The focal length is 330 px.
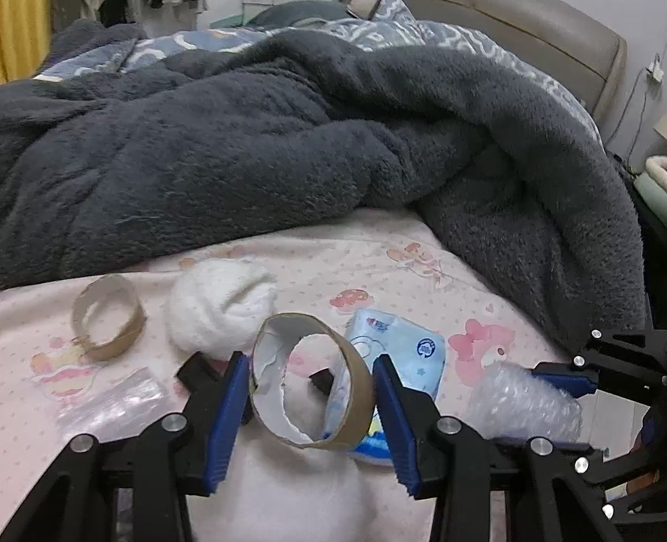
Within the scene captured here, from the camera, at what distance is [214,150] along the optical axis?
0.684 feet

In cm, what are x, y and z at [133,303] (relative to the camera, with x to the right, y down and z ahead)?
(-12.0, 1.9, 17.2)

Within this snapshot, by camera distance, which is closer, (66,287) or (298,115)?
(66,287)

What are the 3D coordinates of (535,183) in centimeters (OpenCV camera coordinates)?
(17.8, -7.6, 24.1)

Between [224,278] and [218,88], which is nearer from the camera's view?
[224,278]

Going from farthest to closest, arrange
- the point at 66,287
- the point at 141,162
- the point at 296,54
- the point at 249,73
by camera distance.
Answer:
1. the point at 296,54
2. the point at 249,73
3. the point at 141,162
4. the point at 66,287

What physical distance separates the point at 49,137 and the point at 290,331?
0.255m

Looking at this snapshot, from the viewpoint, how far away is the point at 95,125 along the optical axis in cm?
20.6

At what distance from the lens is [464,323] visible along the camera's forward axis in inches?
9.40

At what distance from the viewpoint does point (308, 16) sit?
3.388ft

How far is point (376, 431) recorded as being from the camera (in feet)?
0.486

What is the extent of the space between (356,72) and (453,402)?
30.7cm

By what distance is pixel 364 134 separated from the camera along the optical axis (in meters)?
0.279

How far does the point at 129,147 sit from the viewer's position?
201mm

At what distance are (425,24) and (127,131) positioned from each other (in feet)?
4.319

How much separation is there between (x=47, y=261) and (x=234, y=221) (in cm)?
14.7

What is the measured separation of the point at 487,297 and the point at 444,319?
55mm

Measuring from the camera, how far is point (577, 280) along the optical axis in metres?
0.207

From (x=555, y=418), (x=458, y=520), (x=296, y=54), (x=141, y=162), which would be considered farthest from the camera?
(x=296, y=54)

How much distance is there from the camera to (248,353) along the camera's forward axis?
0.567ft

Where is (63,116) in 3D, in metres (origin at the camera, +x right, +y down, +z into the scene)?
(-0.235, -0.140, 0.192)

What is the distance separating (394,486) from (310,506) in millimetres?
62
